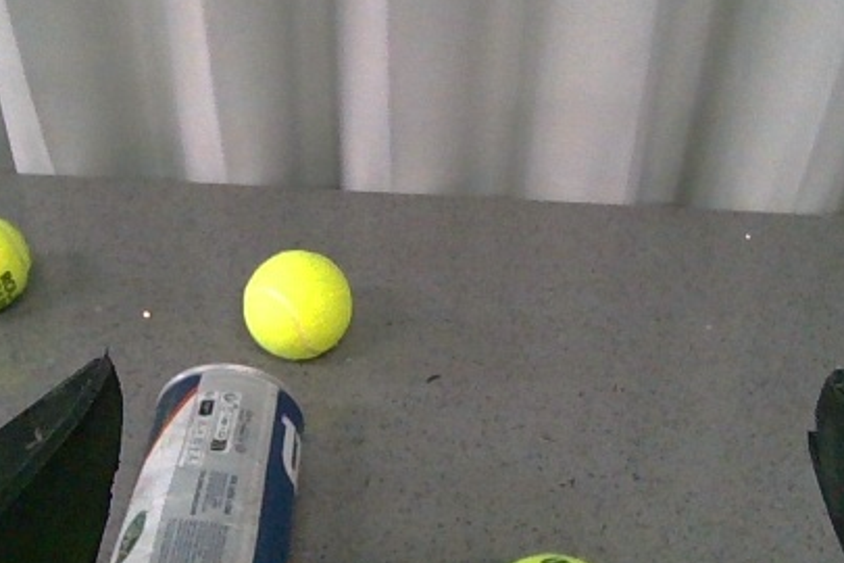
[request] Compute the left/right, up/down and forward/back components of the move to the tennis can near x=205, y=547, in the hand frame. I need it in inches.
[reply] left by 3.2 in; down by 8.5 in; forward by 5.6 in
